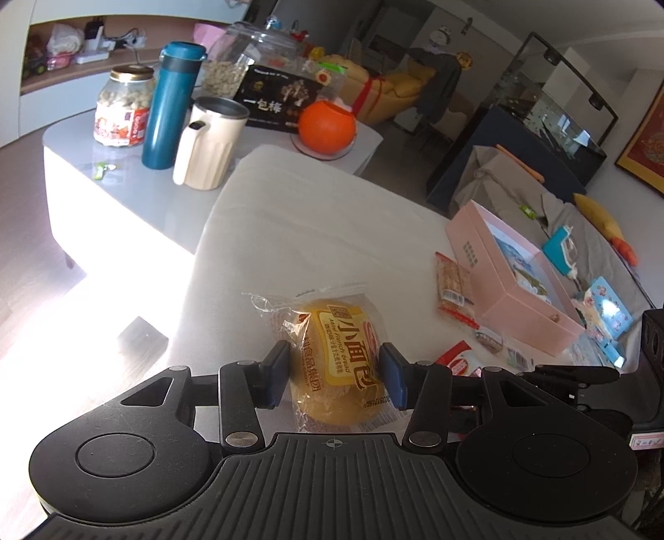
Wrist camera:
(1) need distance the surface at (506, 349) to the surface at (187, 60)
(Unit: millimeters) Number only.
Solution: 572
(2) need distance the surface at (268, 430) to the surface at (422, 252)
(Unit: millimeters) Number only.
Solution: 294
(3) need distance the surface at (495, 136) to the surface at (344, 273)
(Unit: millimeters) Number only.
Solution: 2048
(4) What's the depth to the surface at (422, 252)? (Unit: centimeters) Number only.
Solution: 38.1
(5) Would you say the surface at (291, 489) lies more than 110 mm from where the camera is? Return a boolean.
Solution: false
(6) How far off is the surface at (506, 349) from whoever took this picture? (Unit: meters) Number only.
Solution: 0.316
